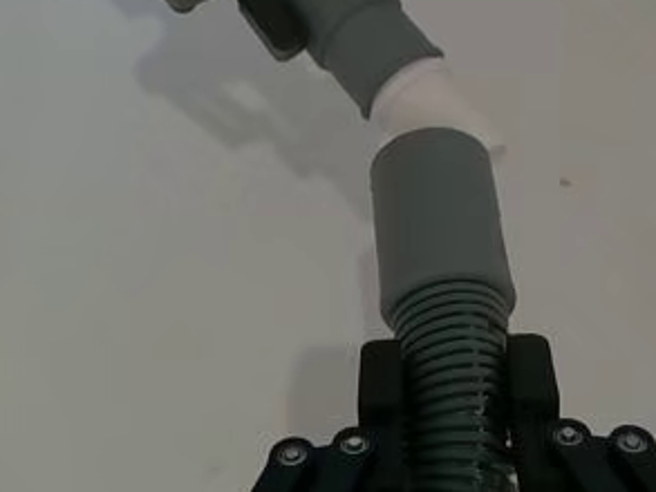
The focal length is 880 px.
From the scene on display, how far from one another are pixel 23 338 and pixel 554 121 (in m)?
0.247

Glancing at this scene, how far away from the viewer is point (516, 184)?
37.0cm

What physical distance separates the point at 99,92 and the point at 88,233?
0.195 ft

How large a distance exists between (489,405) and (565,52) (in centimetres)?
31.7

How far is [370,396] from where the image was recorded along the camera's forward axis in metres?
0.152

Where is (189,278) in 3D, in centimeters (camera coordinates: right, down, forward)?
(-4.6, 1.0, 30.4)

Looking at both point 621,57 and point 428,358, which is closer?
point 428,358

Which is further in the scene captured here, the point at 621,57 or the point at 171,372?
the point at 621,57

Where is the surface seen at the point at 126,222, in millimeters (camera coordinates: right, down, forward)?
(-68, -9, 310)

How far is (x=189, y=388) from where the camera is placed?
28.2cm

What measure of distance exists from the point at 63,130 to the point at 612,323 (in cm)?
21.7

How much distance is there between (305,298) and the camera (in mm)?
311

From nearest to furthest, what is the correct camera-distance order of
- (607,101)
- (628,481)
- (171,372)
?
(628,481)
(171,372)
(607,101)

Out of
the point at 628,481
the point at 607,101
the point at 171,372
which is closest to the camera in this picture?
the point at 628,481

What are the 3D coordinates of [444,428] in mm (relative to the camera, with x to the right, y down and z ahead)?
(20, 31, 151)

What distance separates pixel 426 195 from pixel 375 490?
0.055m

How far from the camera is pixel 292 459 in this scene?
0.144 metres

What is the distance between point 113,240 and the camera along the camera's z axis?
0.305 meters

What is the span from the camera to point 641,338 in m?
0.338

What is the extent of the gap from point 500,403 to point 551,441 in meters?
0.013

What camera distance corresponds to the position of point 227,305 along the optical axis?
303mm

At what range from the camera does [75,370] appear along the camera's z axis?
27.7 cm
